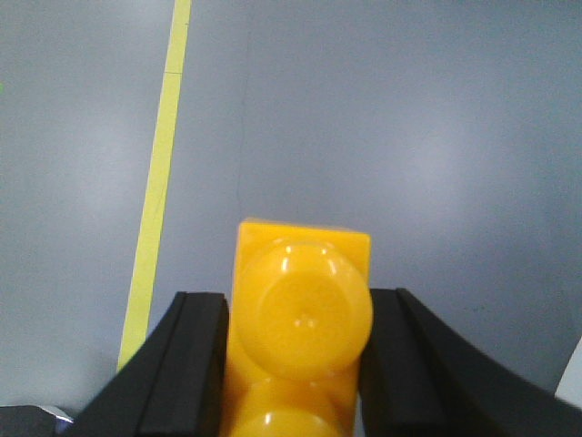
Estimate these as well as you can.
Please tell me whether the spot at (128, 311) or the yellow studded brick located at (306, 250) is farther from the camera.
the spot at (128, 311)
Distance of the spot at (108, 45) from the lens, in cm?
about 135.0 cm
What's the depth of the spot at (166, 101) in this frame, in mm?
about 1268 mm
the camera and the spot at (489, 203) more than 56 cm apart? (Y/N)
Y
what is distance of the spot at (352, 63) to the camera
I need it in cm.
about 138.2 cm
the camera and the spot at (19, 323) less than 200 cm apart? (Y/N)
Y
